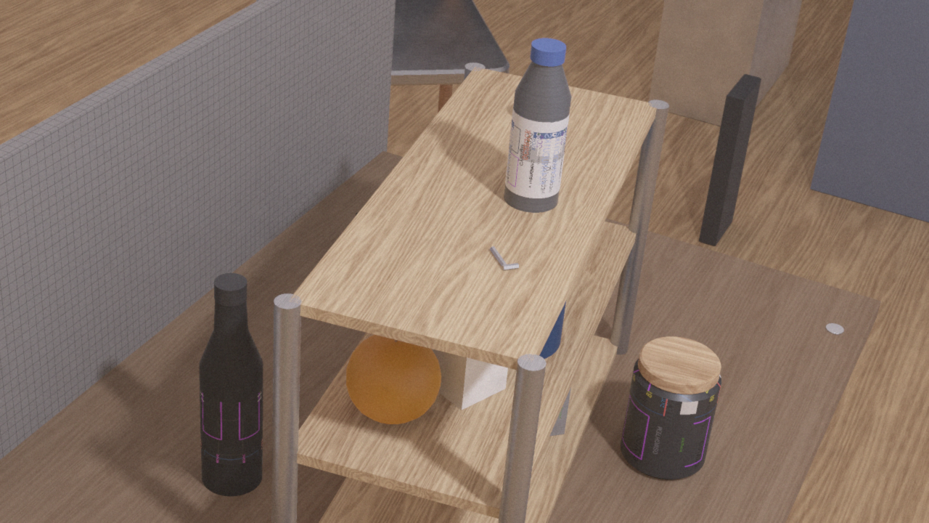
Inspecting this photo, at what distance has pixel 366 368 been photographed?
1.233m

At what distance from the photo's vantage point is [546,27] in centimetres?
405.2

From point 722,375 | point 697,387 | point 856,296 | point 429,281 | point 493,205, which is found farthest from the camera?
point 856,296

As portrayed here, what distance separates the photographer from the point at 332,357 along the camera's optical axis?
1.626 m

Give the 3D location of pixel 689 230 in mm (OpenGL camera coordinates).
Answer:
(489, 67, -3148)

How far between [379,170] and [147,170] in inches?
20.88

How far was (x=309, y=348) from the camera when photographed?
163.8cm

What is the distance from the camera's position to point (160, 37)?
3.793m

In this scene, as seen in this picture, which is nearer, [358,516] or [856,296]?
[358,516]

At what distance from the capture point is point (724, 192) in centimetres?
302.3

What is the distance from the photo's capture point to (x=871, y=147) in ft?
10.622

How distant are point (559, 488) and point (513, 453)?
1.061 feet

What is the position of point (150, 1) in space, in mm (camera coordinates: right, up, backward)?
(-866, 718, -3993)

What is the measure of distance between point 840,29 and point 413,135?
1.498 meters

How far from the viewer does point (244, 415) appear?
1.370 meters

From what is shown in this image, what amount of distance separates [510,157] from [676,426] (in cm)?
34.5

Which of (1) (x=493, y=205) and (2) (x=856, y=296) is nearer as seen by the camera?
(1) (x=493, y=205)

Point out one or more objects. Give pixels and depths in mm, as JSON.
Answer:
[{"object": "hex key", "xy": [502, 261], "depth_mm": 1219}, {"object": "bottle", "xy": [231, 396], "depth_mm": 1353}]
